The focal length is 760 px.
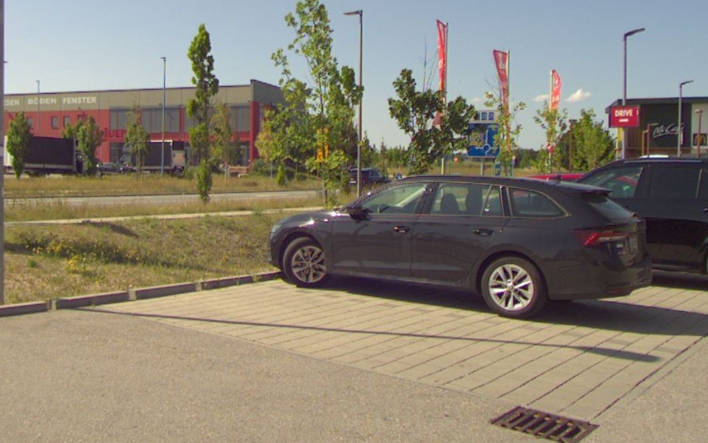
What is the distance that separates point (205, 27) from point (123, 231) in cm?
1142

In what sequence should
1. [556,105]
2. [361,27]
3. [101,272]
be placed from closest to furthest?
1. [101,272]
2. [361,27]
3. [556,105]

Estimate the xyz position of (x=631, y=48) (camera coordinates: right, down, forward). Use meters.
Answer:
(8.38, -5.18, 25.43)

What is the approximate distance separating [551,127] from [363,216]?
2824cm

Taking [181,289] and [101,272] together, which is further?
[101,272]

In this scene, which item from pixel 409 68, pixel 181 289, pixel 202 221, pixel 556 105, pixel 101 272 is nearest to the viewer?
pixel 181 289

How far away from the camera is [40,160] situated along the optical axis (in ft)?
184

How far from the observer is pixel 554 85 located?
39.7 metres

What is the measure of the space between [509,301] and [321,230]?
2.41 meters

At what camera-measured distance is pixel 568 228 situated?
8.33 metres

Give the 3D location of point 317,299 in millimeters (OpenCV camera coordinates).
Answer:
(-441, 859, 8956)

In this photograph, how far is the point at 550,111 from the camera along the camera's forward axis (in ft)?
117

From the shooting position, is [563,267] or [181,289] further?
[181,289]

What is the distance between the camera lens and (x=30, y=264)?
10225 millimetres

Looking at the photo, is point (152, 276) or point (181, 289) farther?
point (152, 276)

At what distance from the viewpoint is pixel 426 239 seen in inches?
357

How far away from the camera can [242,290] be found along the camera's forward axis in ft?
30.6

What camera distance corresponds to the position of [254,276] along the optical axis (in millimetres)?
10194

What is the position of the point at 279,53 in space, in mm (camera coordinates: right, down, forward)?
(-1739, -3812, 17846)

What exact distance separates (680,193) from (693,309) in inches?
101

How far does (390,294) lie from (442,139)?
14657mm

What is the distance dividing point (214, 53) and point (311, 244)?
18720mm

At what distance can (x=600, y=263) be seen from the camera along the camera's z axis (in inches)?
322
